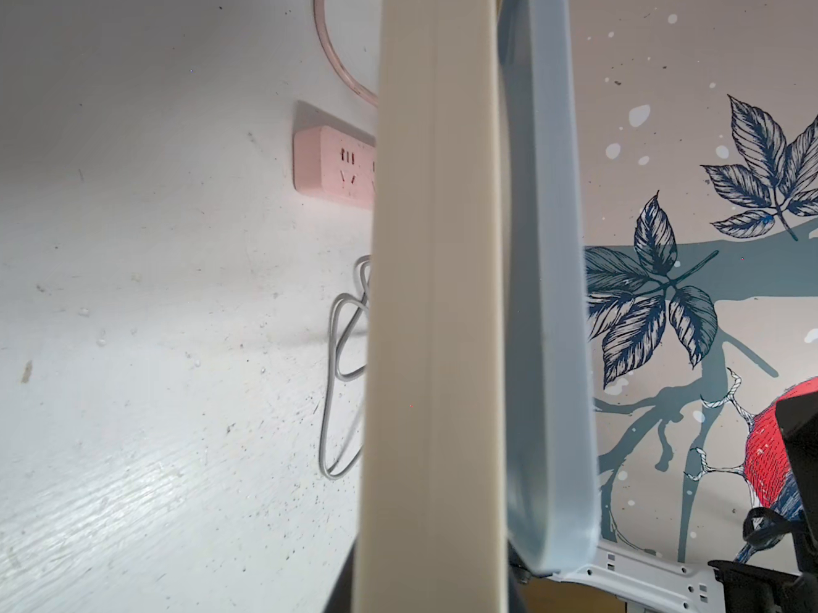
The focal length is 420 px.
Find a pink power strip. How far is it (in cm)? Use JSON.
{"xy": [333, 158], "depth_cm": 29.4}
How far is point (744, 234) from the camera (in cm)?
65.4
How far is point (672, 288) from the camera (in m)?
0.71
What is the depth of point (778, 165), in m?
0.62
